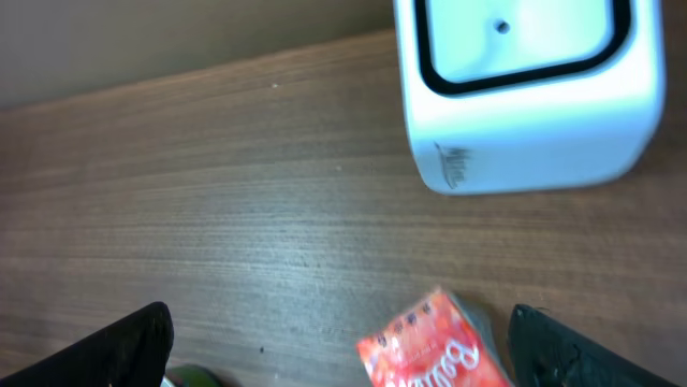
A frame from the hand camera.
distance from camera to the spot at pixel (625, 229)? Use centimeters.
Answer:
It's 15.9 centimeters away.
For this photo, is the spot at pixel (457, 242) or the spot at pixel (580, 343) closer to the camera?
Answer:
It's the spot at pixel (580, 343).
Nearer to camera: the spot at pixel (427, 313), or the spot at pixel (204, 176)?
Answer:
Pretty sure it's the spot at pixel (427, 313).
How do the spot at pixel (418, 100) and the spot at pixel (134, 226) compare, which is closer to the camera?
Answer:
The spot at pixel (418, 100), by the look of it.
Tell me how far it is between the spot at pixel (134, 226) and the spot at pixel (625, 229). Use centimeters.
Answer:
My estimate is 33.2 centimeters.
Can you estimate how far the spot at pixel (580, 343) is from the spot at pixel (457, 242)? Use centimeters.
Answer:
About 11.7 centimeters apart.
